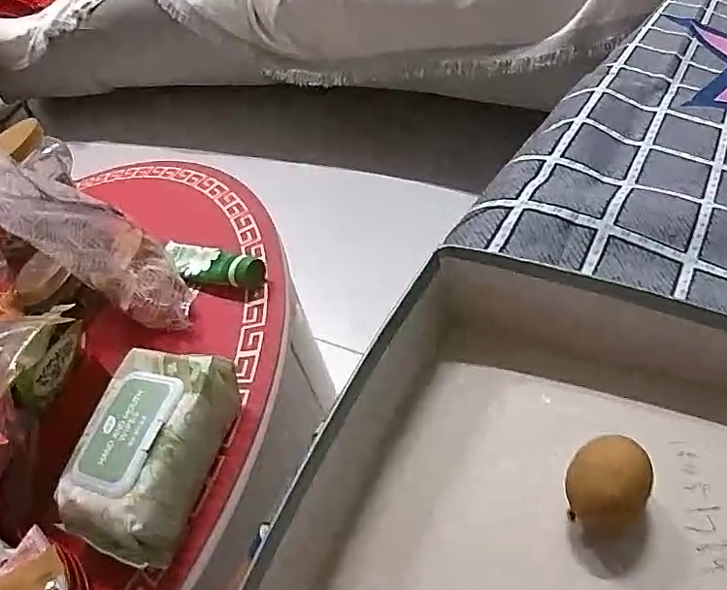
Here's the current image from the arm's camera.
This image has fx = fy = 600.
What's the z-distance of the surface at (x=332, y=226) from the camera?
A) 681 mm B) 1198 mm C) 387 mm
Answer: B
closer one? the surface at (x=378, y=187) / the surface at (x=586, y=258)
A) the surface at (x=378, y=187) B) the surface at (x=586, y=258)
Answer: B
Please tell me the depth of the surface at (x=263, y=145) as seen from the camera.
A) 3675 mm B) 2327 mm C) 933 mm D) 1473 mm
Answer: D
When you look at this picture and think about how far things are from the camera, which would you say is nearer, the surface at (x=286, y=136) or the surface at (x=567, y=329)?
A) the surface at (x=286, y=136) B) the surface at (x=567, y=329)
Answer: B
